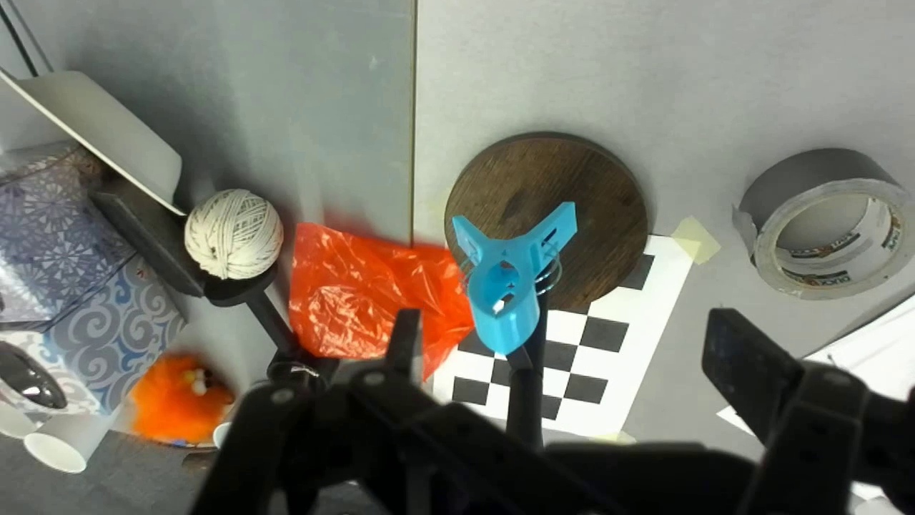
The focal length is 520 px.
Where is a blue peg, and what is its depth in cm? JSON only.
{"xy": [508, 327], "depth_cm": 24.3}
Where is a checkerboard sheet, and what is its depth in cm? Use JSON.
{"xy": [601, 335], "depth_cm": 50.5}
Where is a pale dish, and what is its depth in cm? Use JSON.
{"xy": [108, 121], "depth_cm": 36.7}
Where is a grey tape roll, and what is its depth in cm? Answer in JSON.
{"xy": [801, 174], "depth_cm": 35.5}
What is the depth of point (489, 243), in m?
0.297
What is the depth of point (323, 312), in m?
0.519
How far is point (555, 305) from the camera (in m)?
0.480
